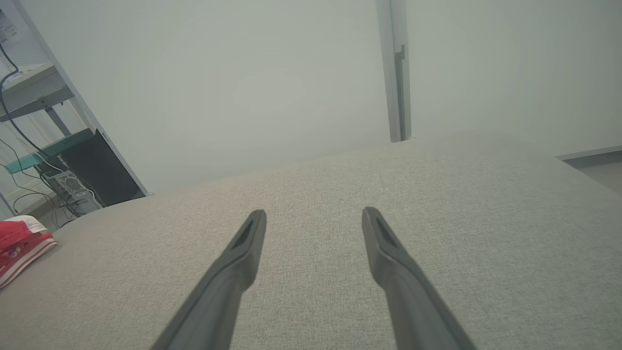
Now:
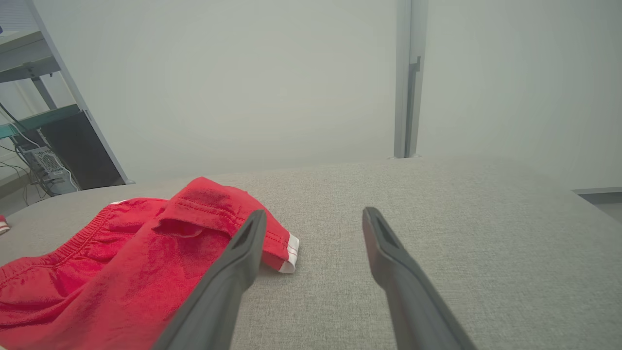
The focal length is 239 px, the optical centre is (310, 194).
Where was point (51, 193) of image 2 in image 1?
[77, 214]
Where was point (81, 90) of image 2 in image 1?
[96, 115]
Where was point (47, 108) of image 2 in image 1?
[62, 135]
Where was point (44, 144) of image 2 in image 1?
[66, 168]
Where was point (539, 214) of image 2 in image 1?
[511, 176]
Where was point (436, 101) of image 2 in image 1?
[424, 84]
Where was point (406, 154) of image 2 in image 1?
[402, 137]
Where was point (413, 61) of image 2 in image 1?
[397, 49]
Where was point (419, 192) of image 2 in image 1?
[407, 170]
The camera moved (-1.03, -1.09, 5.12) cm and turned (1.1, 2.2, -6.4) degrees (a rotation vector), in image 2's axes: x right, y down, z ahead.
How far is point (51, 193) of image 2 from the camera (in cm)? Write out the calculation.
Match in image 1: (77, 214)
Lens distortion: too large to triangulate
Depth by eye ≈ 110.0 cm
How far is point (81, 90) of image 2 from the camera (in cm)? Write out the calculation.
Match in image 1: (96, 115)
Lens distortion: too large to triangulate
Depth by eye ≈ 72.9 cm
